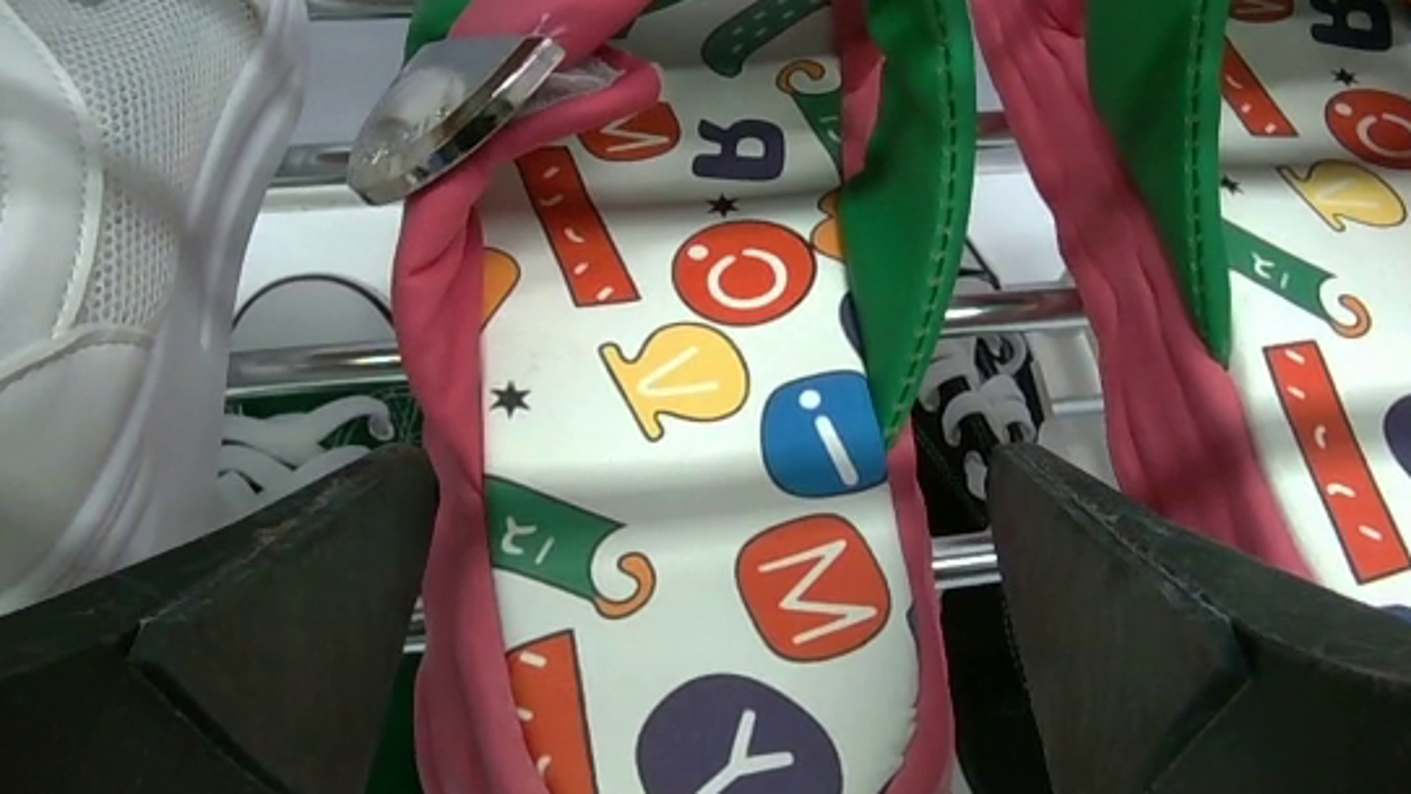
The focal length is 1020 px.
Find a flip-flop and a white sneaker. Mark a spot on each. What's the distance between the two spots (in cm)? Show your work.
Flip-flop: at (685, 701), depth ≈ 13.7 cm
White sneaker: at (108, 19), depth ≈ 17.5 cm
Offset across the image ≈ 14.7 cm
Depth offset = 17.5 - 13.7 = 3.8 cm
Distance = √(offset across the image² + depth offset²) = √(14.7² + 3.8²) = 15.2 cm
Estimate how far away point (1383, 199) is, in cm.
19.8
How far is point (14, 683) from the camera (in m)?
0.066
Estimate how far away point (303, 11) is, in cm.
24.0
